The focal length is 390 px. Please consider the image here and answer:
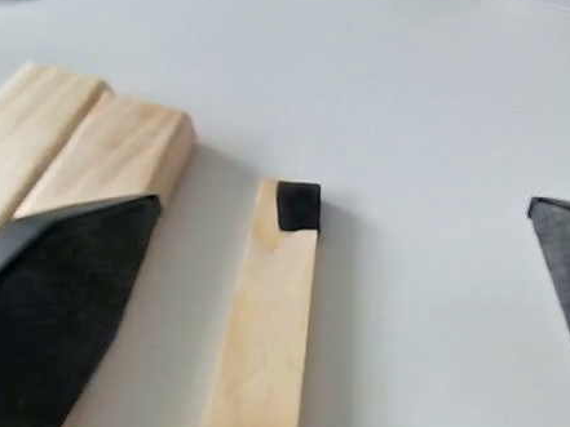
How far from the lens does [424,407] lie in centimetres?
11.8

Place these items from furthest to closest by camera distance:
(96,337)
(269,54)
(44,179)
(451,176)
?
(269,54) → (451,176) → (44,179) → (96,337)

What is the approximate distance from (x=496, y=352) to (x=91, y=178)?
0.490 feet

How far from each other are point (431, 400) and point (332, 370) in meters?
0.03

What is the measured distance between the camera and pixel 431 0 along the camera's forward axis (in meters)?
0.28

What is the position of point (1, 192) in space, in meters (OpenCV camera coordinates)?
(-0.089, -0.007, 0.137)

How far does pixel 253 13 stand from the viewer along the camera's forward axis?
0.26 metres

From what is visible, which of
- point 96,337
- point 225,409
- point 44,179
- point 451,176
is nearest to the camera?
point 96,337

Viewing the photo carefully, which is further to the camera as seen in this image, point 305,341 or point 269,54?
point 269,54

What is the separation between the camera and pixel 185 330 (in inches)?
5.14

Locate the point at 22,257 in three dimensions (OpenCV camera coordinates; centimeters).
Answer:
(-3.8, 0.6, 6.3)

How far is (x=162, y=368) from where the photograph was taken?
0.406 ft

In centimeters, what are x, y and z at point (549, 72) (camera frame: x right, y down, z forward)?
(17.2, -9.1, 23.2)

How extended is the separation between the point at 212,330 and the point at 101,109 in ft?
0.32

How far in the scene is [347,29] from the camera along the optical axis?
0.25 meters

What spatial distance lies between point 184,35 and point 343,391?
0.687 feet

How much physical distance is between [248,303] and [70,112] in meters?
0.10

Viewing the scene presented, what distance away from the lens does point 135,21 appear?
0.24 meters

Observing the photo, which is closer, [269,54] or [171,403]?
[171,403]

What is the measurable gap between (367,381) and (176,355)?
59 mm

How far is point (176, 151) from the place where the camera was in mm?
158

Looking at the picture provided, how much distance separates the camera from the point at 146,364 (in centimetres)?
12.4
